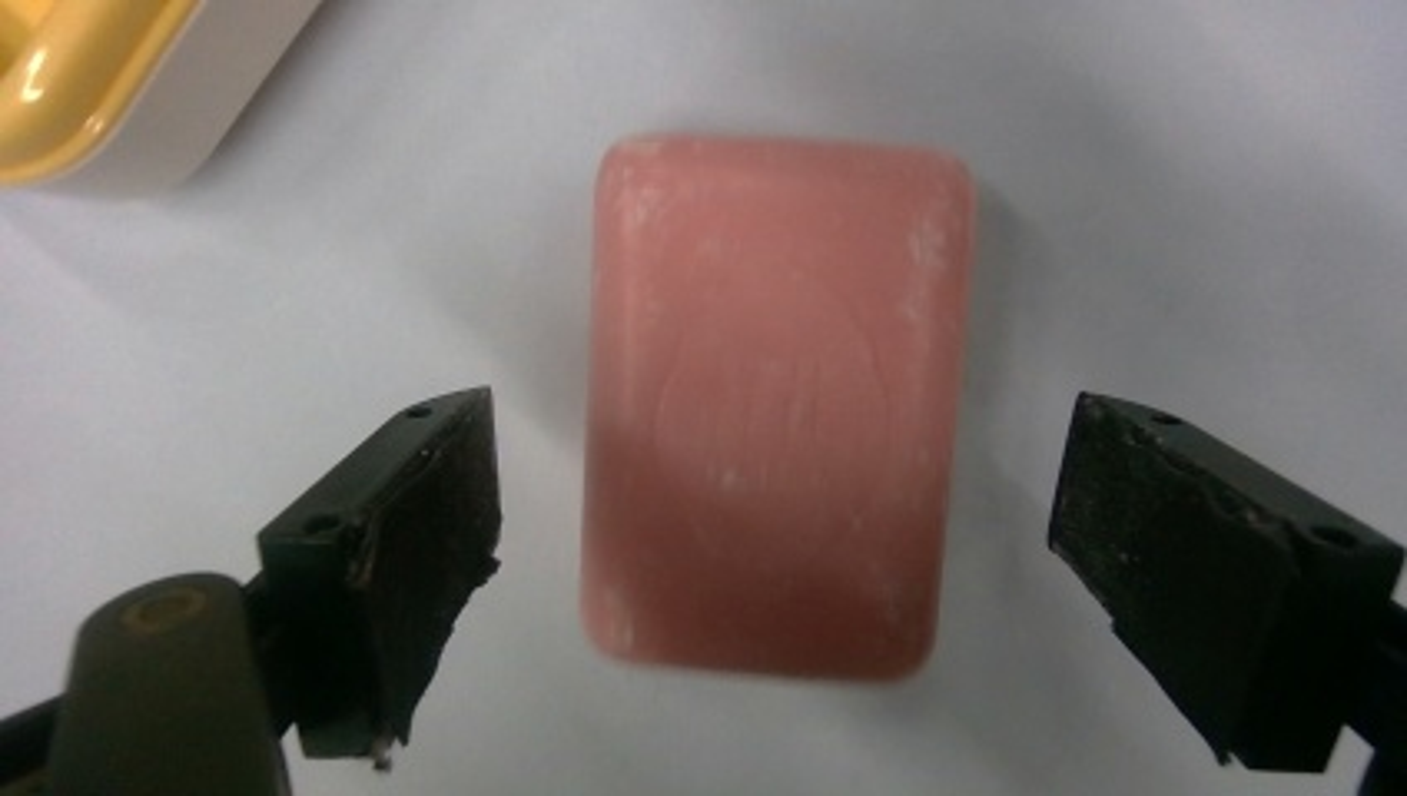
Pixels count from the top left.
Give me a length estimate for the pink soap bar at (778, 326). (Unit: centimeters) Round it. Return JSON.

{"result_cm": 8}

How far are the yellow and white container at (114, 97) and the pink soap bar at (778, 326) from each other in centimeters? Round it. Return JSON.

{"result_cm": 9}

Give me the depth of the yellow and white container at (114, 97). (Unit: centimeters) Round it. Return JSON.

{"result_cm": 9}

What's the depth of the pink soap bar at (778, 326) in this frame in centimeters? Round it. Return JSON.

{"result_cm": 10}

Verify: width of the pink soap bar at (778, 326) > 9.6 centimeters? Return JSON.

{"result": false}

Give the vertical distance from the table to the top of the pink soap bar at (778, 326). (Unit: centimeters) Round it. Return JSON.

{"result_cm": 3}

